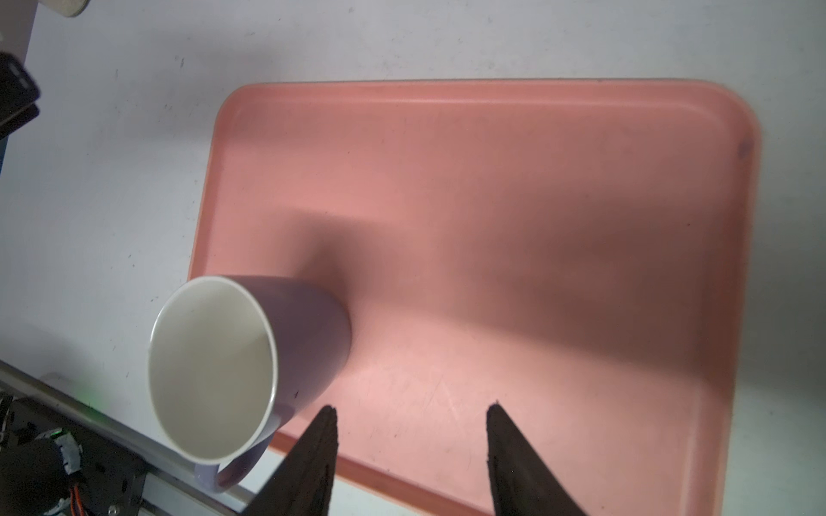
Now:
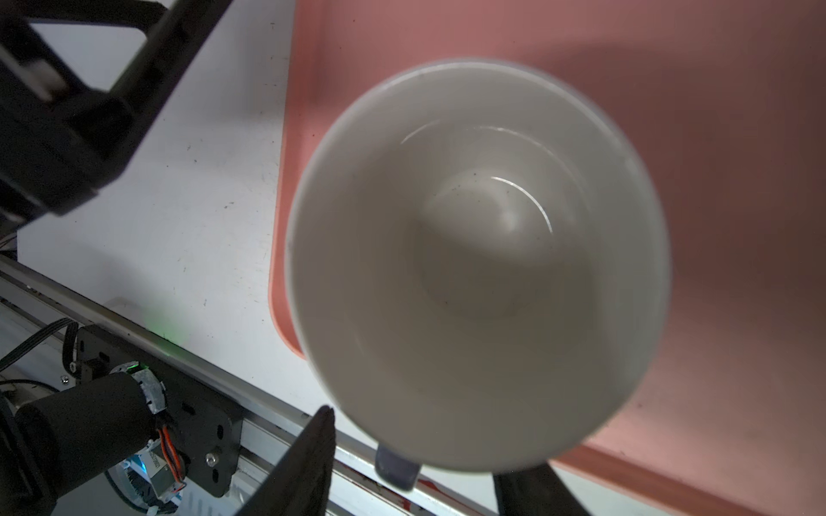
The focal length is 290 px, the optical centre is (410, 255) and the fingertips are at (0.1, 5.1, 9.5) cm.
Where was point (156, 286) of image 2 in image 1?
[89, 361]
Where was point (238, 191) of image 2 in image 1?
[162, 288]
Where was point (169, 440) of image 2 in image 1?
[78, 498]
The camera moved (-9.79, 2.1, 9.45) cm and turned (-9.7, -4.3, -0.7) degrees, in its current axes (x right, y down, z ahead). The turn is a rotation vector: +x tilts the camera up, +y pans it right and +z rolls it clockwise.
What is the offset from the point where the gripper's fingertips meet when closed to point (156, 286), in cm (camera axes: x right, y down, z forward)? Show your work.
In image 1: (89, 361)
Lens distortion: small, but non-square pixels can throw off triangulation
Depth ≈ 24.3 cm
Right of the camera ≈ -21.3 cm
Down from the camera ≈ 2.4 cm
Offset = (right, down, depth) - fingertips = (-21.3, 2.4, 24.3) - (0.1, 5.1, 9.5) = (-21.4, -2.7, 14.8) cm
Would closing now pinch that exact spot? no
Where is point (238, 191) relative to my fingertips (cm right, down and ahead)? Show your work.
In image 1: (162, 288)
Lens distortion: small, but non-square pixels can throw off triangulation
Depth ≈ 20.3 cm
Right of the camera ≈ -12.0 cm
Down from the camera ≈ -4.2 cm
Offset = (right, down, depth) - fingertips = (-12.0, -4.2, 20.3) - (0.1, 5.1, 9.5) = (-12.1, -9.3, 10.8) cm
Would closing now pinch that exact spot? no
